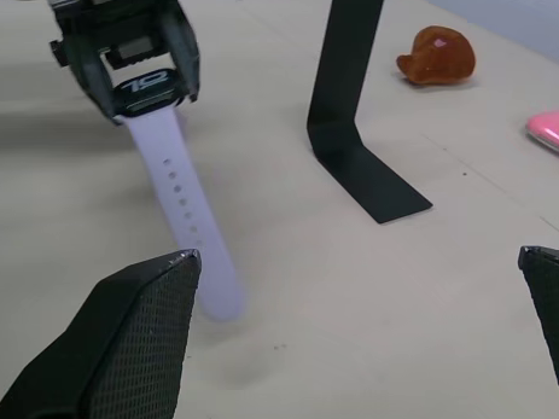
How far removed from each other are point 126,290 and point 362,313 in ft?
0.716

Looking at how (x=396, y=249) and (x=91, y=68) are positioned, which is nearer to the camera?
(x=91, y=68)

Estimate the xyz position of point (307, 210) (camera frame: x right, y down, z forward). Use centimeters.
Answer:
(2.1, 0.1, 34.8)

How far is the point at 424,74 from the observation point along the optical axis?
1.773 ft

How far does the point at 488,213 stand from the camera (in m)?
0.374

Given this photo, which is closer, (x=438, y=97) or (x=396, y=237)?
(x=396, y=237)

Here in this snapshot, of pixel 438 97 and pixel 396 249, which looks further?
pixel 438 97

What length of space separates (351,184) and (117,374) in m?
0.327

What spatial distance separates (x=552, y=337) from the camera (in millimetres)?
88

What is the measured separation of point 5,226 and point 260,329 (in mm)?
170

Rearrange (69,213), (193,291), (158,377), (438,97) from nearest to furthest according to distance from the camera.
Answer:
(158,377) → (193,291) → (69,213) → (438,97)

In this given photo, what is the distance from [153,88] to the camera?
0.757ft

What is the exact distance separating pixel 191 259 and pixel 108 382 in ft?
0.131

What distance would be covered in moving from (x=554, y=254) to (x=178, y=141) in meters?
0.170

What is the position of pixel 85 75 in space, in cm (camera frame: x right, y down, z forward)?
(-10.3, -7.1, 25.5)

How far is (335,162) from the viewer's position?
0.398 m

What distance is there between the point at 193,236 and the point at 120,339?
6.00 inches

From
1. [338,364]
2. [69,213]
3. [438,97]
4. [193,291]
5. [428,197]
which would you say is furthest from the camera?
[438,97]

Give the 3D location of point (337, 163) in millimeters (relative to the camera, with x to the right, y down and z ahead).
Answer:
(49, -39, 397)

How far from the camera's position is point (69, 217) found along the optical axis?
0.308 metres

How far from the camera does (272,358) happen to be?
24.5cm

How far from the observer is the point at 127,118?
22.3 cm

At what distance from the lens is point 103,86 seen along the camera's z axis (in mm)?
251
